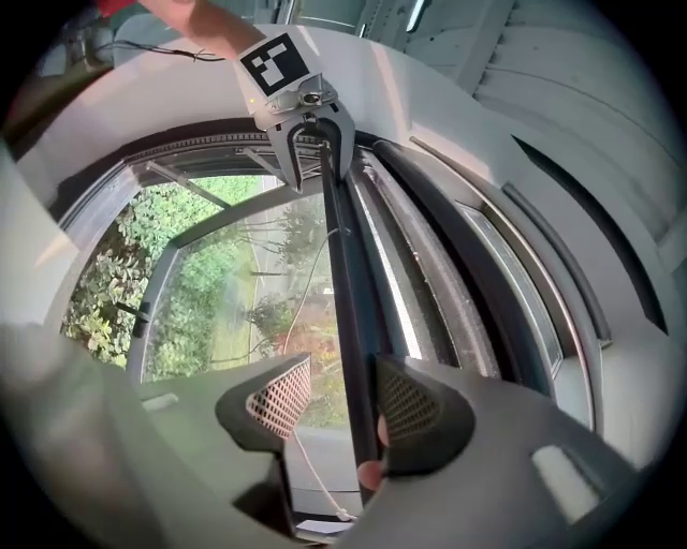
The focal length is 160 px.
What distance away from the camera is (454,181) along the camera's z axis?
1.674 ft

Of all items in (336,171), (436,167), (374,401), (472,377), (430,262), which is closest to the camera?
(472,377)

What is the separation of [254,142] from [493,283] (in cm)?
51.8

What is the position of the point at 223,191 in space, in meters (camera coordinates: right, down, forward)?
(-0.365, -0.261, 0.407)

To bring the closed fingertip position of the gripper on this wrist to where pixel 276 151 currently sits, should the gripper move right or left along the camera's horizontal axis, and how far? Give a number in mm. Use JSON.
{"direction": "left", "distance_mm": 78}

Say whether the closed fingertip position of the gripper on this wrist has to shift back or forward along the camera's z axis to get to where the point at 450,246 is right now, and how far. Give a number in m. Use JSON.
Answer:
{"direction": "forward", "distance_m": 0.074}

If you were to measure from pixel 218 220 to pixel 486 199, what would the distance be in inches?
27.91

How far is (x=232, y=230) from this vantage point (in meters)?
0.48

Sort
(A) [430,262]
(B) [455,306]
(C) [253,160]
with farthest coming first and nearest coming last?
(C) [253,160], (A) [430,262], (B) [455,306]

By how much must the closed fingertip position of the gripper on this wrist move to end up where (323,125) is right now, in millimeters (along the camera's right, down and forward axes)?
(-18, -254, 66)

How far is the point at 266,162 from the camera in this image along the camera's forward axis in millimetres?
367

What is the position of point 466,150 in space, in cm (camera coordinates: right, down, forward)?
(42.6, -43.0, 39.6)

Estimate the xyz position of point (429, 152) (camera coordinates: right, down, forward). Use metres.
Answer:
(0.216, -0.303, 0.318)

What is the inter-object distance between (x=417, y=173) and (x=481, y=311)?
0.25 m

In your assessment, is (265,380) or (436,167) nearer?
(265,380)

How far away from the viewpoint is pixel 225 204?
43.5 centimetres

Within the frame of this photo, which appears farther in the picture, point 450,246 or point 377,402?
point 450,246

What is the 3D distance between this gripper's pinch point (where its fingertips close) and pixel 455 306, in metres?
0.13

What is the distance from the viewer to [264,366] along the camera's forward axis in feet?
0.26

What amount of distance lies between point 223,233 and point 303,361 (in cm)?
58.0

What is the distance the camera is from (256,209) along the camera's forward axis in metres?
0.46

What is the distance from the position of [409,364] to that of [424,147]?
1.629 feet

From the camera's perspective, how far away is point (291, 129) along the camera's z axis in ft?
0.51

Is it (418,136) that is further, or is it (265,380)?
(418,136)

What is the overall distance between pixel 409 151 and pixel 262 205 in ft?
1.57

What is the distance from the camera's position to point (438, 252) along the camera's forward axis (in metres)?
0.17

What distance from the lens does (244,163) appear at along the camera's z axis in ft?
1.18
